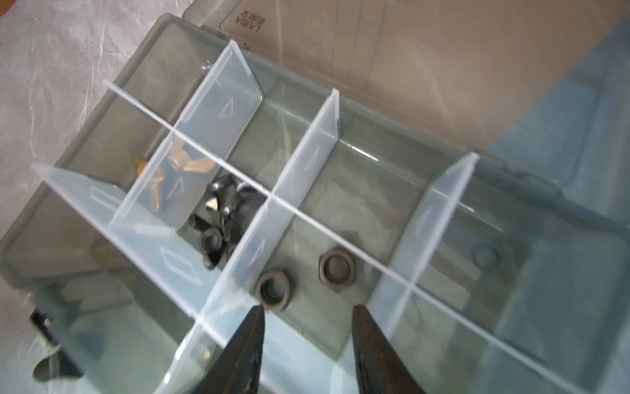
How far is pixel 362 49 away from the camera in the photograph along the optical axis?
0.606 feet

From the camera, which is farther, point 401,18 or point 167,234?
point 401,18

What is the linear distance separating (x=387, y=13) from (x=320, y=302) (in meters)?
0.222

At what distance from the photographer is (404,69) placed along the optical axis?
0.175m

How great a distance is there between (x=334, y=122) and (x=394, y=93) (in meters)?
0.068

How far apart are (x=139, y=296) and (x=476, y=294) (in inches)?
9.35

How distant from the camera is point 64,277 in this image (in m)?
0.153

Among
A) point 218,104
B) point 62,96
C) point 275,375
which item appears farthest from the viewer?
point 62,96

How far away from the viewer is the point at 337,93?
118mm

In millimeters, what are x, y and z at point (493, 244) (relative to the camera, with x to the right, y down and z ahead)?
(117, 32, 139)

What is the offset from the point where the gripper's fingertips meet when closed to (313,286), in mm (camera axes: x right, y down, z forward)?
(5, 11, 57)

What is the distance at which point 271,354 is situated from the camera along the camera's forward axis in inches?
4.30

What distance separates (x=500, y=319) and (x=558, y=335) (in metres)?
0.030

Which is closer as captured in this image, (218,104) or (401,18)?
(218,104)

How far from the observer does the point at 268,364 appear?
0.102 metres

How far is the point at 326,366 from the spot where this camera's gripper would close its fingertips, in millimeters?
60

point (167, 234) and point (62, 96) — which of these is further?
point (62, 96)

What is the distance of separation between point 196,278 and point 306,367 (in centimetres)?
7.8

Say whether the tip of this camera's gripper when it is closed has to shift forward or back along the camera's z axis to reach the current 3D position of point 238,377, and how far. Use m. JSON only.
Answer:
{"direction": "back", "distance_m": 0.032}

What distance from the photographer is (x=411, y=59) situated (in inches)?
6.91

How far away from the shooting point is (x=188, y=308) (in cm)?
10.3

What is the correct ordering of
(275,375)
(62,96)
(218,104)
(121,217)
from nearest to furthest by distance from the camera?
(275,375) < (121,217) < (218,104) < (62,96)

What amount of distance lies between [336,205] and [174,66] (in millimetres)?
170

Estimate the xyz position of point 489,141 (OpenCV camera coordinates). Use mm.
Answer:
(126, -32, 154)

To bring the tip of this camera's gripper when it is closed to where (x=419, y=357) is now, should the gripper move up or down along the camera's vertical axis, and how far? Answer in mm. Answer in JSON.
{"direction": "down", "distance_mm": 44}

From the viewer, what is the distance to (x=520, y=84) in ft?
0.518

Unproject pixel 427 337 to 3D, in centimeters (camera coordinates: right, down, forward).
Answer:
(7.3, 8.4, 13.5)
